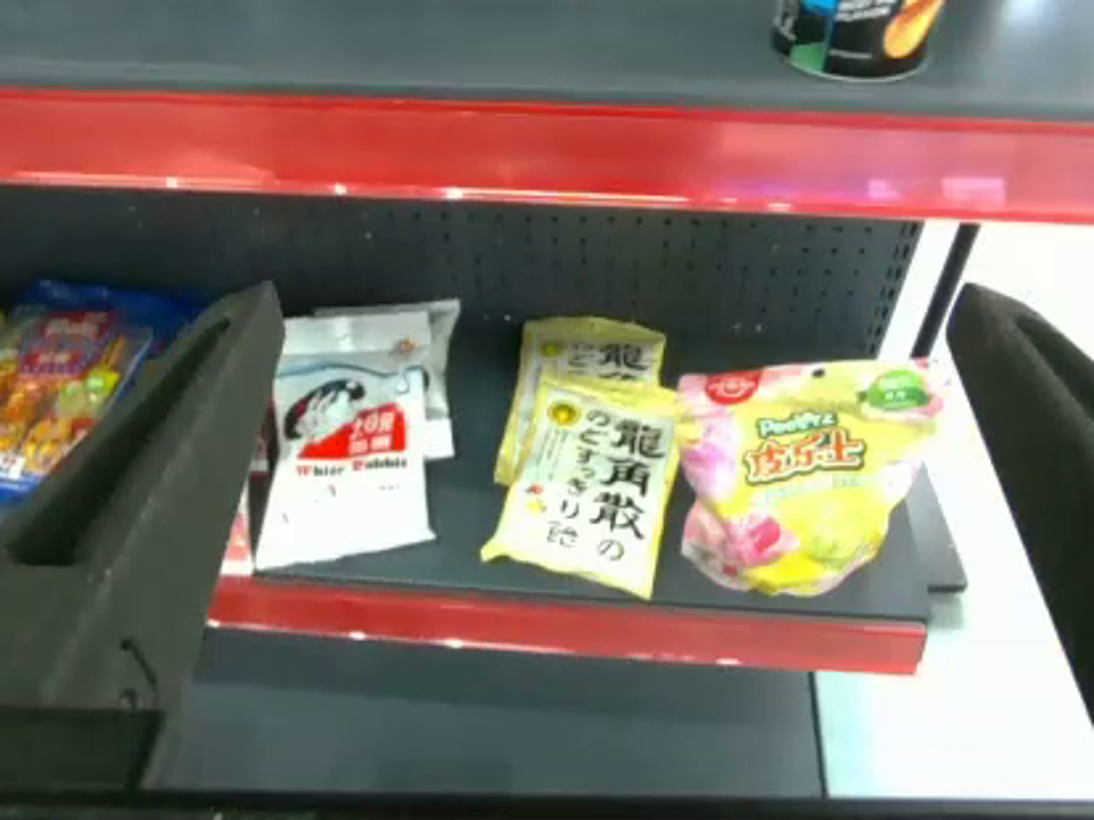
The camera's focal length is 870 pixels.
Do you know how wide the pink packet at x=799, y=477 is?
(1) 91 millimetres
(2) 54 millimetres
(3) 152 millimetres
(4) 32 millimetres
(3)
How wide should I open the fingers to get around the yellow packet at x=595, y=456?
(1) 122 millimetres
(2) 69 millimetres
(1)
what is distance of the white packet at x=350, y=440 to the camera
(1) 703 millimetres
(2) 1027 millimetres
(1)
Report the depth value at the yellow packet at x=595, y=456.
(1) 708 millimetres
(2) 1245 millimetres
(1)
